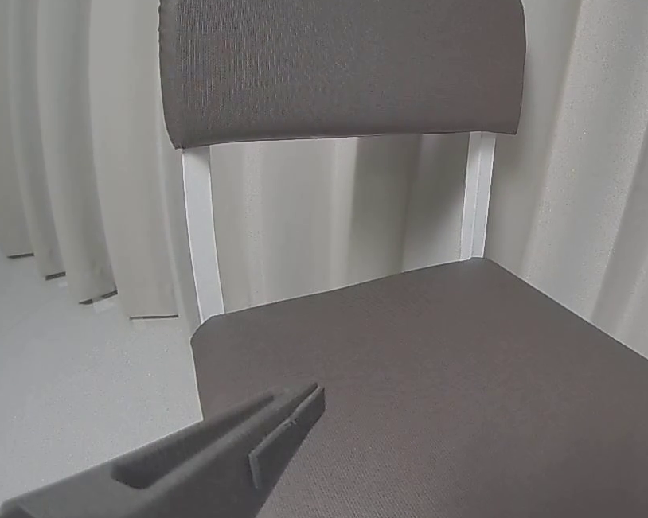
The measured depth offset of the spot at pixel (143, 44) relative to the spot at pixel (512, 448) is 17.9 in.
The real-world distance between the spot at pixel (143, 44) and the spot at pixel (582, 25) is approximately 30.8 in.
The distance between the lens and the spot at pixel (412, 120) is 16.1 in.
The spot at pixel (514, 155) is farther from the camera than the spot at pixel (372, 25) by 7.9 in.
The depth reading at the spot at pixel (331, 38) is 13.7 in.
